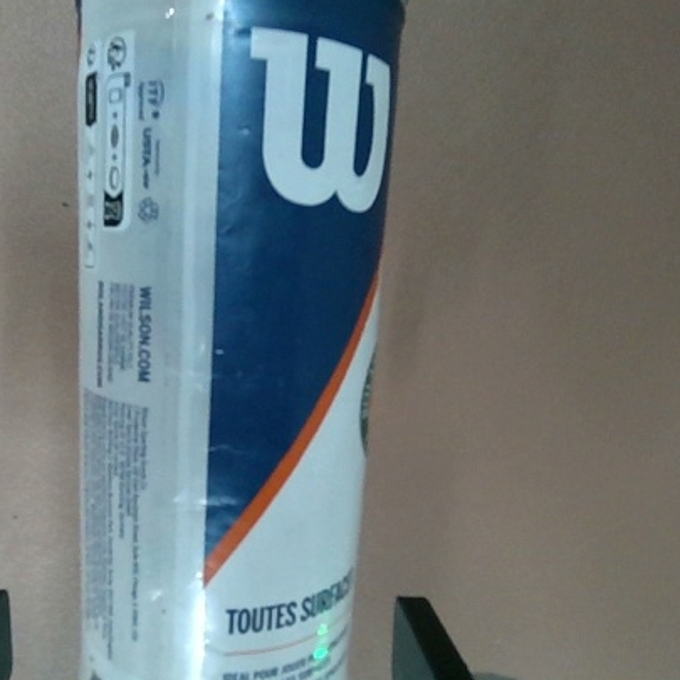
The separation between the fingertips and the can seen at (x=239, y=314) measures 8.5 cm.
